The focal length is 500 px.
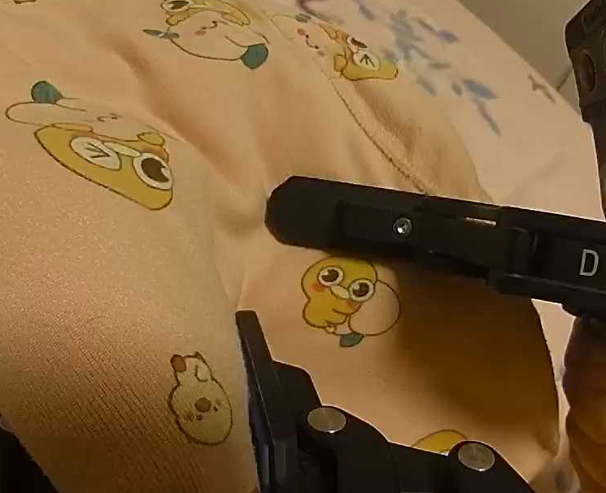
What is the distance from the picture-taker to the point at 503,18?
3.260 feet

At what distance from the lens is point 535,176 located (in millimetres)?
447

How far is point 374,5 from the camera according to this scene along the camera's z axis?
1.799 feet

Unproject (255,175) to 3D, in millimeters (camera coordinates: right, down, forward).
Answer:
(-13, -20, 141)

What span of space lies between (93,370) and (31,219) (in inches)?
1.07

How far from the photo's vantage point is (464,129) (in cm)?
44.2

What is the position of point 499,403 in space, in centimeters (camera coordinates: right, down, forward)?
(7.0, 5.4, 15.8)

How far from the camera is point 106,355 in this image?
0.222ft

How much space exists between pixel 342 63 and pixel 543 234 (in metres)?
0.09

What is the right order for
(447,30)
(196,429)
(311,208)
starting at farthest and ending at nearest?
1. (447,30)
2. (311,208)
3. (196,429)

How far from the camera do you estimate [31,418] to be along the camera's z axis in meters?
0.06

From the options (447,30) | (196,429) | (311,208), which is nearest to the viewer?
(196,429)

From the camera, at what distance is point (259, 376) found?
0.10 m

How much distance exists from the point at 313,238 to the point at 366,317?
29 mm

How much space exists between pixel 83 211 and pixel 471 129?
0.43m

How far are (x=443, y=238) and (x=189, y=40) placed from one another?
91mm

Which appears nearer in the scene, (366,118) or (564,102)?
(366,118)

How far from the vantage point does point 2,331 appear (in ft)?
0.21

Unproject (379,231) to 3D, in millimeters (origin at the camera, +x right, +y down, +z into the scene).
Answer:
(21, -4, 135)

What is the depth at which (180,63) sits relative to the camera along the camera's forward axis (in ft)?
0.43

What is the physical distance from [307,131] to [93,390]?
0.340ft

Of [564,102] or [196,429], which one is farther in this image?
[564,102]

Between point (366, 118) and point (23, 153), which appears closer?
point (23, 153)
